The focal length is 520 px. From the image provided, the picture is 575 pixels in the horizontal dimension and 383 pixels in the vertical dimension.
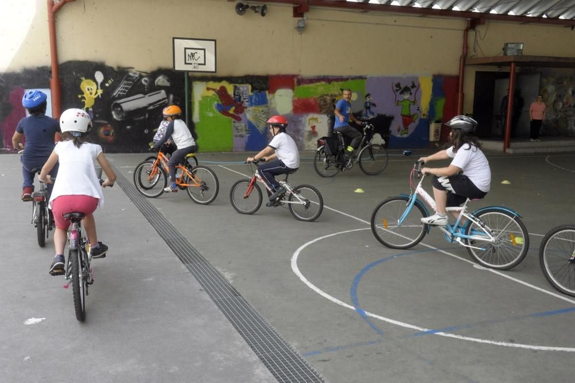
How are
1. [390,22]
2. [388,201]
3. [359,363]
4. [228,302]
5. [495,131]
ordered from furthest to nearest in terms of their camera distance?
[495,131], [390,22], [388,201], [228,302], [359,363]

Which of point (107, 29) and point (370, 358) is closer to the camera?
point (370, 358)

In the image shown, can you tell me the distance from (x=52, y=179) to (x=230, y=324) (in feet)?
10.1

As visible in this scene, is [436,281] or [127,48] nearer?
[436,281]

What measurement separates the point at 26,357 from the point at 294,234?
391 cm

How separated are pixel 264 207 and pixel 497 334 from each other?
5055 millimetres

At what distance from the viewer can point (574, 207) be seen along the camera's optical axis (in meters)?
8.92

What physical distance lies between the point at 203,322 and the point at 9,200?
605 cm

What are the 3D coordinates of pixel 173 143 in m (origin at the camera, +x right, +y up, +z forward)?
(-2.02, 0.85, 9.18)

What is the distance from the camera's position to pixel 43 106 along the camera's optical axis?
19.4 ft

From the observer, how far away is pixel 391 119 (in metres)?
18.5

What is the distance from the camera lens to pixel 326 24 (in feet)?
55.4

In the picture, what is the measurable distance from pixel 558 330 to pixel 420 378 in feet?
4.89

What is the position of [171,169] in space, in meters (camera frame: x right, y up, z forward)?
(-1.96, 0.38, 8.80)

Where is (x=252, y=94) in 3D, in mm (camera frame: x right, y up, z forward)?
(-1102, 3087, 16438)

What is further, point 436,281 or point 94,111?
point 94,111

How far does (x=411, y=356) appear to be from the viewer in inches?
145

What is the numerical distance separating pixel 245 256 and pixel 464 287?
94.4 inches

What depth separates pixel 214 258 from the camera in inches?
232

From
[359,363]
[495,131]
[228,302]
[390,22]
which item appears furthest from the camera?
[495,131]

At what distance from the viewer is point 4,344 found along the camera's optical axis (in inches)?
148

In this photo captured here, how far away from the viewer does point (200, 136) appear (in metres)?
16.1

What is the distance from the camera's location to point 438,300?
472cm
